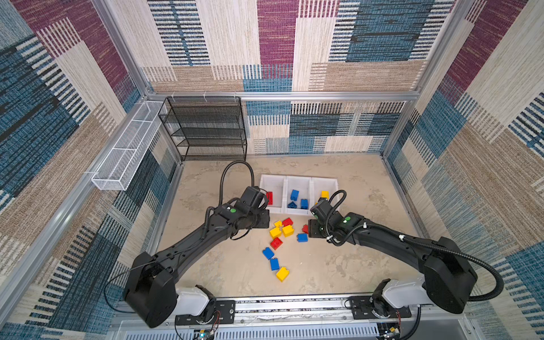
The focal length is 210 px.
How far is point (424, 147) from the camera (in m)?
0.942
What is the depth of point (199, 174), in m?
1.149
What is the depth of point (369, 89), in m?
0.963
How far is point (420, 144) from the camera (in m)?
0.976
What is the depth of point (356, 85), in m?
0.950
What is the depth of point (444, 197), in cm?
84.1
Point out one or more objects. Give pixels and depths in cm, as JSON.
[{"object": "red lego", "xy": [288, 221], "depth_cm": 95.2}, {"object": "white wire mesh basket", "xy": [117, 172], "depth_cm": 71.2}, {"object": "yellow lego", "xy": [283, 273], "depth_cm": 81.0}, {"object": "black wire mesh shelf", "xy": [199, 128], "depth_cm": 111.3}]
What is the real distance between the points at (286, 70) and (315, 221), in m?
0.623
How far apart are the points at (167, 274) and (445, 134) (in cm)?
101.7
